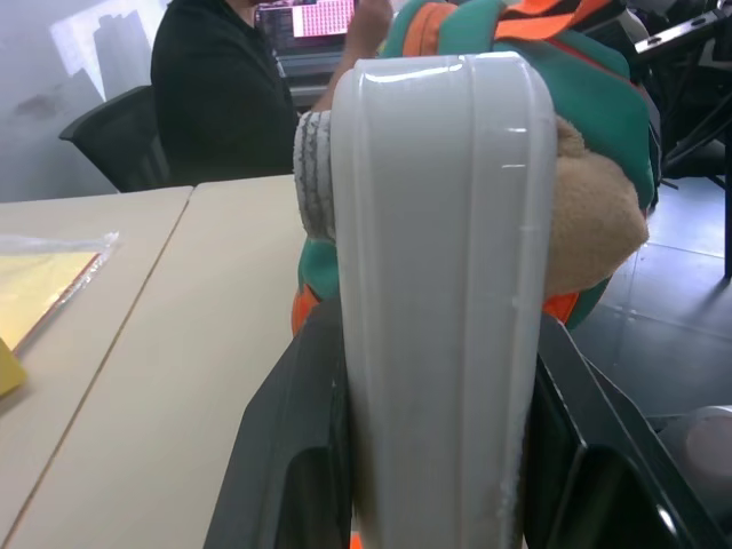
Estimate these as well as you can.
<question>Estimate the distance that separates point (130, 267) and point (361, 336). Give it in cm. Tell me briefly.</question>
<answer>About 50.1 centimeters apart.</answer>
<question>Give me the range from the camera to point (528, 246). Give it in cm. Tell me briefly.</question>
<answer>Around 5.9 centimeters.</answer>
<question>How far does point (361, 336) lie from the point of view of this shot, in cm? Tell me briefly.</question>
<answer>The depth is 6.2 centimeters.</answer>
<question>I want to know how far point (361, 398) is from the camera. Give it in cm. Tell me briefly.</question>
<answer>About 6.4 centimeters from the camera.</answer>
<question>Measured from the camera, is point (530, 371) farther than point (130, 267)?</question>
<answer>no</answer>
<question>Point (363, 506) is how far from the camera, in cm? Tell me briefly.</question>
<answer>6.9 centimeters from the camera.</answer>
